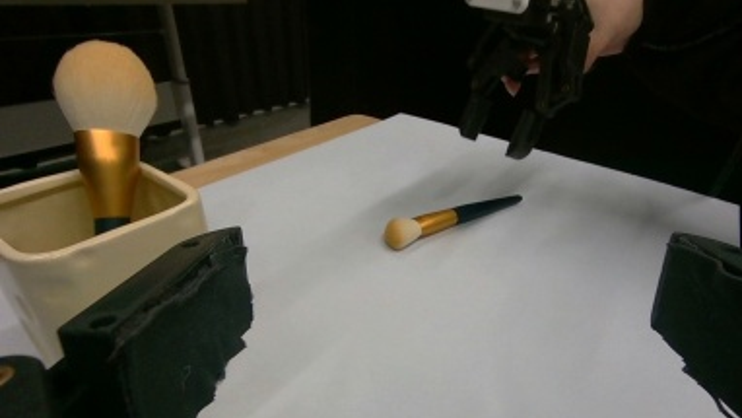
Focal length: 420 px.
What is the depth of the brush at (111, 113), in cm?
21.7
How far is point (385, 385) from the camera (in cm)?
25.6
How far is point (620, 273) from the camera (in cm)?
37.2
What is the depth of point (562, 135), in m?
0.911
